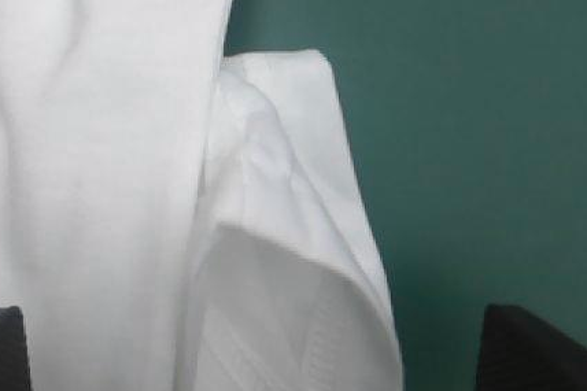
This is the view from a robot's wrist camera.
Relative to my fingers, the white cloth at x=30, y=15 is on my left.
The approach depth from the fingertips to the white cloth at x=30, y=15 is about 0.077 meters.
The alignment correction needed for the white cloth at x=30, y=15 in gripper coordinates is 0.056 meters left and 0.050 meters up.
